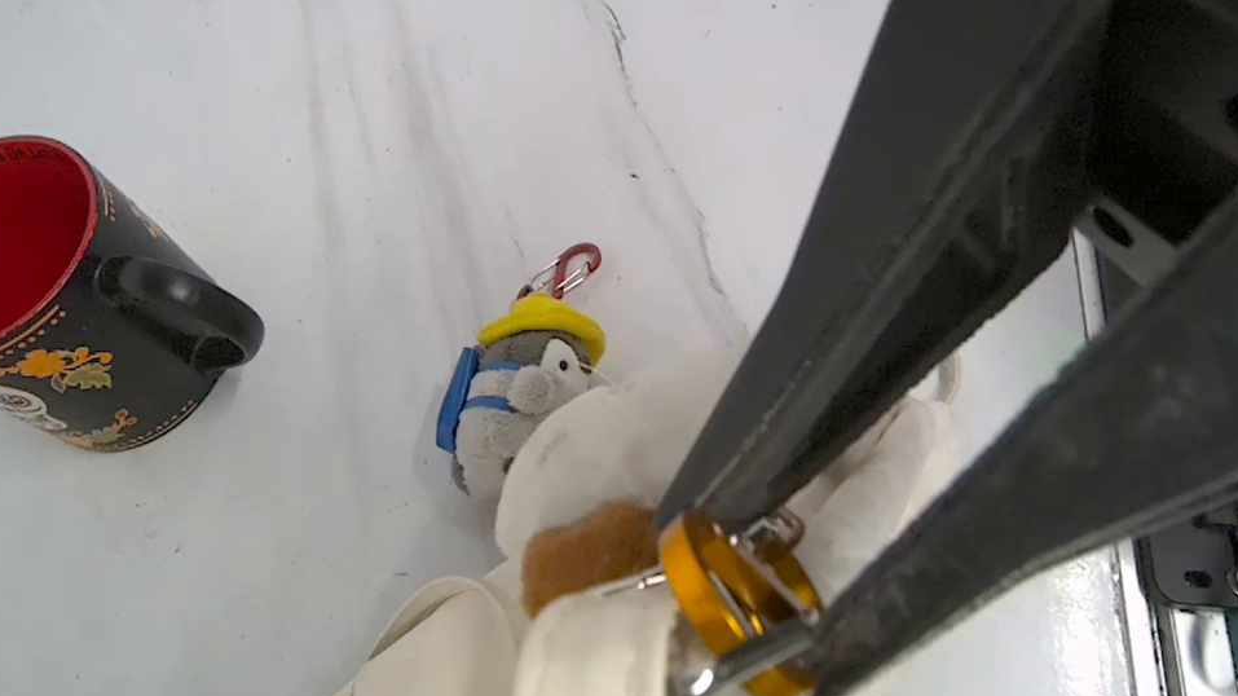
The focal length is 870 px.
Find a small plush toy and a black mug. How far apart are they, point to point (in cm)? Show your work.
Small plush toy: at (528, 361), depth ≈ 37.5 cm
Black mug: at (36, 237), depth ≈ 40.1 cm
Gap in the image plane ≈ 23.7 cm
Depth gap = 40.1 − 37.5 = 2.6 cm
Total distance = √(gap in the image plane² + depth gap²) = √(23.7² + 2.6²) = 23.8 cm
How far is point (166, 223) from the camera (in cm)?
48.5
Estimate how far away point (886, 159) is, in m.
0.094
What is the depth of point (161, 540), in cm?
40.6
